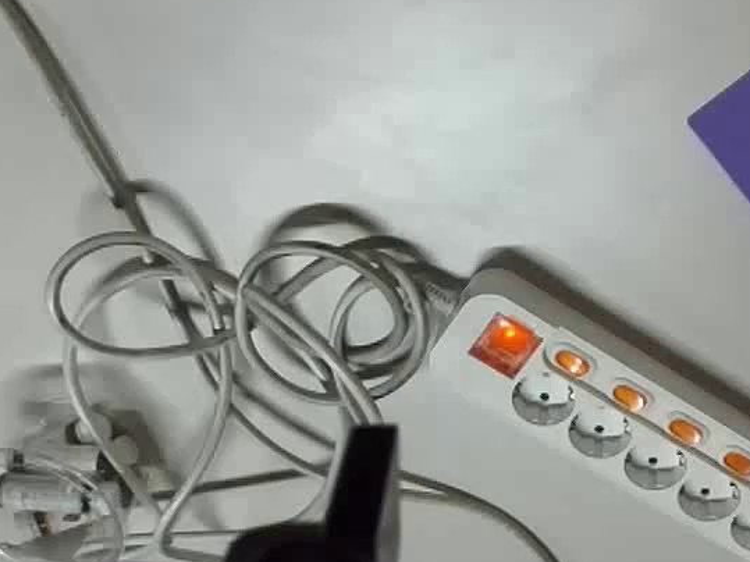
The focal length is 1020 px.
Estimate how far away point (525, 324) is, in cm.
60.4
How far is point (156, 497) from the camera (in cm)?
75.8
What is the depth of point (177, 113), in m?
0.598
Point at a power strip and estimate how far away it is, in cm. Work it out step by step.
Pixel: (614, 412)
Edge pixels: (628, 494), (694, 384)
Size in the image = √((694 - 628)² + (494 - 384)²) = 128 px
True size ≈ 8.5 cm
Depth = focal length · true size / size in the image = 1020 · 8.5 / 128 = 67.7 cm
